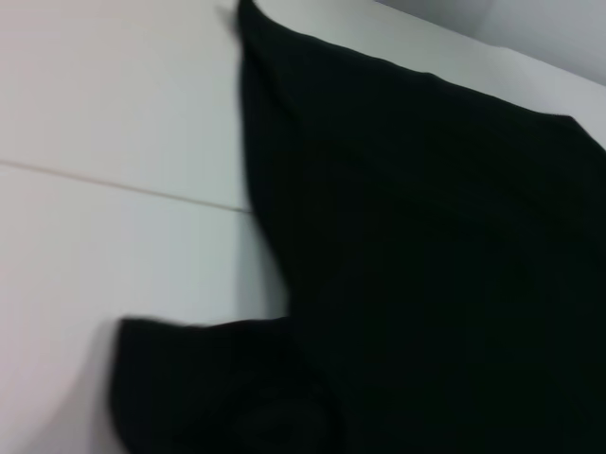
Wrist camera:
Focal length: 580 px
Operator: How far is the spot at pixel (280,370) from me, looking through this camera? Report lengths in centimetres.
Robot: 28.9 cm
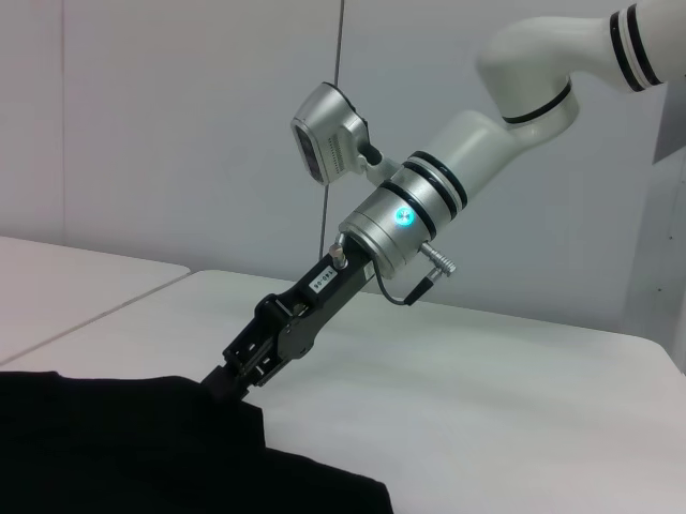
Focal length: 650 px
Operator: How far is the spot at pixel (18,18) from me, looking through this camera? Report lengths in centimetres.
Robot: 89.3 cm
